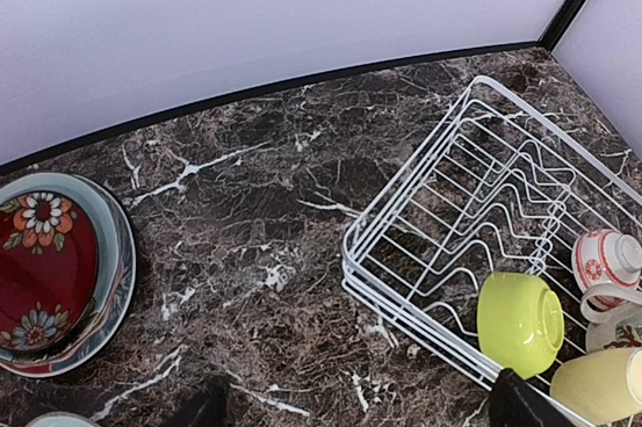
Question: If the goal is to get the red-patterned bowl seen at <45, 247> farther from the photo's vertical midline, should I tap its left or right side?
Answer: right

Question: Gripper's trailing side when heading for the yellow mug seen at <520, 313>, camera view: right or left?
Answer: left

